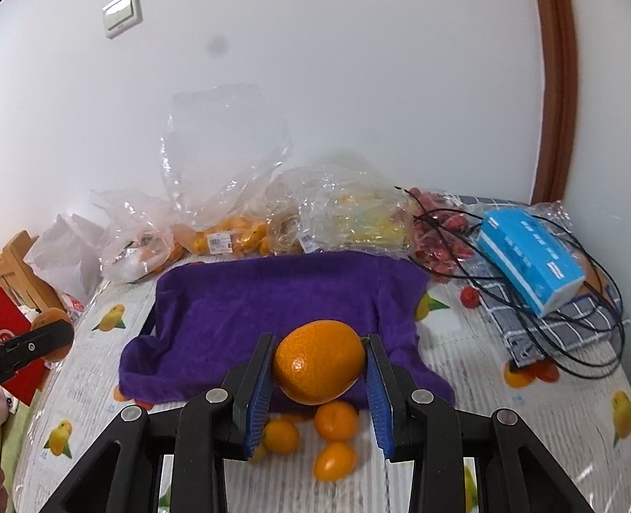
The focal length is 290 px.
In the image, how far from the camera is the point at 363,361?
10.8 centimetres

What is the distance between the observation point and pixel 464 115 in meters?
0.426

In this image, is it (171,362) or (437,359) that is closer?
(437,359)

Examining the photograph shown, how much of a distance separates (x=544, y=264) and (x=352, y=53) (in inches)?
16.38

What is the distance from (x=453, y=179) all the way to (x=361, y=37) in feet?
1.032

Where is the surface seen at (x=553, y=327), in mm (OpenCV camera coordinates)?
(291, 83, 258)

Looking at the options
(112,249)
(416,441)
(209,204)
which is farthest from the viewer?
(112,249)

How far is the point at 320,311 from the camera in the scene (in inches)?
14.24

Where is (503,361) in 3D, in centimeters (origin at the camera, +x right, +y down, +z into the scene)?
(21.0, 11.5, 25.7)

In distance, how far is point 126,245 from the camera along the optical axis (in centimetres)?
44.6

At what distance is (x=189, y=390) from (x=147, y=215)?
0.861 feet

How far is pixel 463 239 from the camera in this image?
1.275 feet

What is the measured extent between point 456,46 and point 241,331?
1.840 feet

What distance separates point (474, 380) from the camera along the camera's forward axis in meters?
0.252

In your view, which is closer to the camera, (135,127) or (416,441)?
(416,441)

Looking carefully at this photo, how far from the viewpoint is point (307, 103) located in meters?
0.442

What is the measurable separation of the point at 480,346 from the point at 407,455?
0.276 metres

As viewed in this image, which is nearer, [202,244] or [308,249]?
[308,249]

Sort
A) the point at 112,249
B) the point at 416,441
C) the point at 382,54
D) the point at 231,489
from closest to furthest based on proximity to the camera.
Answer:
1. the point at 416,441
2. the point at 231,489
3. the point at 382,54
4. the point at 112,249

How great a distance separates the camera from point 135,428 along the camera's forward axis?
0.057 m

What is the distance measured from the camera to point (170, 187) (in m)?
0.293

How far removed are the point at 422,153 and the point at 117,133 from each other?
614 mm

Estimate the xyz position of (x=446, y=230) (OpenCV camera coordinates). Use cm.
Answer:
(19.5, -4.0, 40.2)
